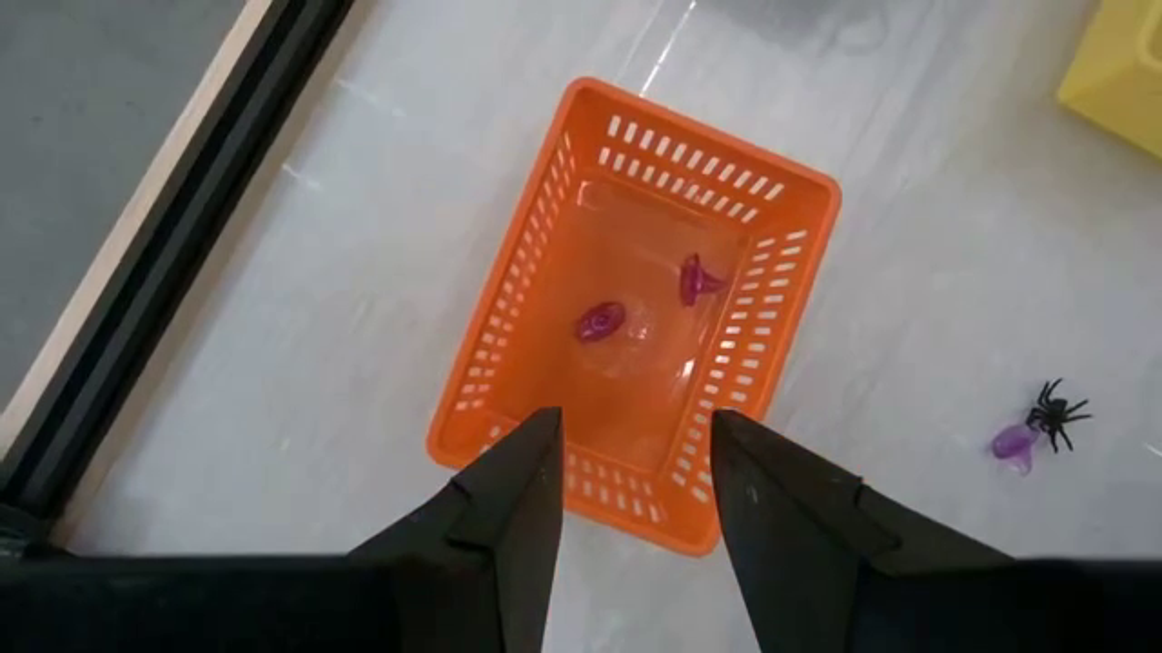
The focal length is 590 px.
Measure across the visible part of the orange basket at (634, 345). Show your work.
Real size ≈ 11.3 cm
Edges: (494, 263), (780, 373)
Size in pixels = √((780 − 494)² + (373 − 263)²) = 306 px
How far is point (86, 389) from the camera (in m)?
0.247
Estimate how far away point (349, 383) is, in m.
0.266
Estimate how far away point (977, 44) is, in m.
0.291
